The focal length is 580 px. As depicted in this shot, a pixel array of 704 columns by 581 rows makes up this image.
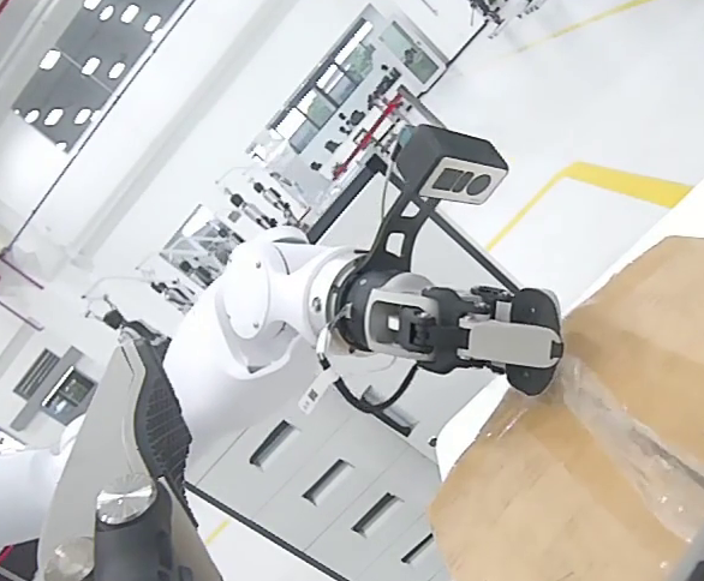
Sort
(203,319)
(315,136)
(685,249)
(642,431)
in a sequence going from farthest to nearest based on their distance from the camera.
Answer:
(315,136)
(203,319)
(685,249)
(642,431)

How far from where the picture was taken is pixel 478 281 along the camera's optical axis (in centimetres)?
96.8

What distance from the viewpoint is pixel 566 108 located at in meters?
2.97

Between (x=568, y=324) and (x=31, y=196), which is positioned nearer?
(x=568, y=324)

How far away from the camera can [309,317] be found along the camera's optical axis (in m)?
0.42

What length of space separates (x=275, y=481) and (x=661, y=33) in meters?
2.72

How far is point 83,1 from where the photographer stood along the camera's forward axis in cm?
519.0

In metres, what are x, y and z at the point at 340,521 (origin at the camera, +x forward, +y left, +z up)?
(1.093, 0.019, -0.429)

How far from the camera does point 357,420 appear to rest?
3.395 ft

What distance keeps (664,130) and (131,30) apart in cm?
472.0

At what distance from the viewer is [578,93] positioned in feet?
9.80

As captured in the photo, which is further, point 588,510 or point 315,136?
point 315,136

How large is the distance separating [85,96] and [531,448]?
19.268 feet

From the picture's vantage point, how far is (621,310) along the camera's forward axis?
343mm

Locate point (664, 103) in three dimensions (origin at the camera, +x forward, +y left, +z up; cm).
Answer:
(215.1, -122.2, 71.0)

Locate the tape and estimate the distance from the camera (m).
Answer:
(630, 432), 0.268 m

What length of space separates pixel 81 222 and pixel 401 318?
5.79 metres

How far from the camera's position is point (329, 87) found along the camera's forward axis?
5.18 metres
